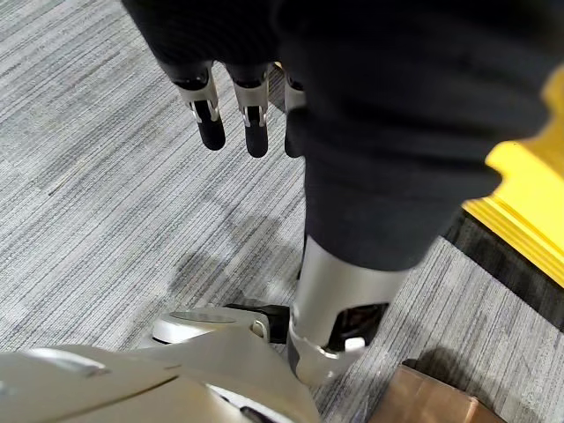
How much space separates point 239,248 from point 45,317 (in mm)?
342

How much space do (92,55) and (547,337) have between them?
1177mm

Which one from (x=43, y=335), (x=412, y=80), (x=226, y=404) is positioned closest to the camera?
(x=412, y=80)

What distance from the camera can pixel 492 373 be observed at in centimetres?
52.6

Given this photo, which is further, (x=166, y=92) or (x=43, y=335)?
(x=166, y=92)

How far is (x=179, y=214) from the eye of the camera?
20.81 inches

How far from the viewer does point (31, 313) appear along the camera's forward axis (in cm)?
44.9

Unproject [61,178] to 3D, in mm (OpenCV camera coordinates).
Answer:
(-439, -78, 515)

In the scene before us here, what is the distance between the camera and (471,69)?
0.050m

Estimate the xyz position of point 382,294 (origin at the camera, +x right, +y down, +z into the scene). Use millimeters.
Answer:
(31, 25, 89)

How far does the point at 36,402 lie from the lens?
10.1 centimetres

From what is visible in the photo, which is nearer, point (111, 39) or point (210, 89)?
point (210, 89)

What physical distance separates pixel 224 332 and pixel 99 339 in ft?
1.187

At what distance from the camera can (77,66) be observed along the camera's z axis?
0.585 metres

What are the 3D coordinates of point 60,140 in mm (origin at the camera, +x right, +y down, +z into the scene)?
(-457, -157, 534)

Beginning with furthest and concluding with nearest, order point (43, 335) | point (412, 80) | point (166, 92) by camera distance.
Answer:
point (166, 92), point (43, 335), point (412, 80)

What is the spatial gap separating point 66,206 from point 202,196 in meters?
0.246

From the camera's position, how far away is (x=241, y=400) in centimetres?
13.7

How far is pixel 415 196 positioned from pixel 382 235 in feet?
0.046

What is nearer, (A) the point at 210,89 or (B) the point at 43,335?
(A) the point at 210,89

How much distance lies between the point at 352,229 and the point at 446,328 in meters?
0.592

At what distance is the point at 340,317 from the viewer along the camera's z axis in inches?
3.69

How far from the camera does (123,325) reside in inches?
18.27
